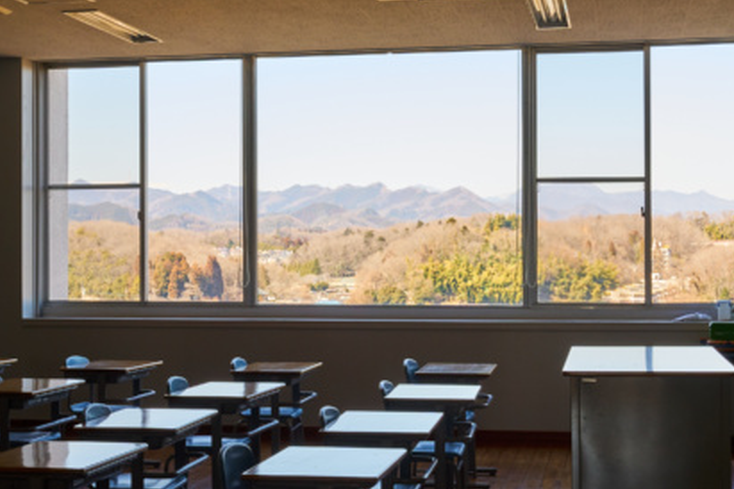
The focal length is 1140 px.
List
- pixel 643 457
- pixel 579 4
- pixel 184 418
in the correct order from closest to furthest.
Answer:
pixel 643 457 → pixel 184 418 → pixel 579 4

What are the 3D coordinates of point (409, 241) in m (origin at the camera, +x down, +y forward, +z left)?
(-0.03, 10.51, -0.40)

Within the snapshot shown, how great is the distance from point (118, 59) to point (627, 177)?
491 centimetres

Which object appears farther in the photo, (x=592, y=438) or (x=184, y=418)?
(x=184, y=418)

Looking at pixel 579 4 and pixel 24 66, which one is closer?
pixel 579 4

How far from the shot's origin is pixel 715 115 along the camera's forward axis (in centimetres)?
989

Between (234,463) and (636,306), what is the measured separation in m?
6.14

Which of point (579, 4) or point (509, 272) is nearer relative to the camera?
point (579, 4)

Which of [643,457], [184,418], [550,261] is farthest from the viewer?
[550,261]

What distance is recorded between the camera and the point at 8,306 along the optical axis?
10.8 meters

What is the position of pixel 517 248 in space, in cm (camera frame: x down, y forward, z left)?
(4, 1019, -135)

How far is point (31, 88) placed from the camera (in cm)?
1094

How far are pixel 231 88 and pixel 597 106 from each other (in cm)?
343

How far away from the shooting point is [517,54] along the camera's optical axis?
33.6ft

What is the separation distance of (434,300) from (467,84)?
6.57 ft

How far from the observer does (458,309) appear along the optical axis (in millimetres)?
10305

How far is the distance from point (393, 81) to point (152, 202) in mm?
2590

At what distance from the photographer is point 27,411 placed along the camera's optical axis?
1090 cm

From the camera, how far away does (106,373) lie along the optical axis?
839cm

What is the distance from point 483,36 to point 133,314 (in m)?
4.23

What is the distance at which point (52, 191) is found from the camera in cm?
1111

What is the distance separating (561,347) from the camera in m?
9.80

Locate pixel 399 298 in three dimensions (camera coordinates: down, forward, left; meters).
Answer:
(0.50, 10.52, -0.30)
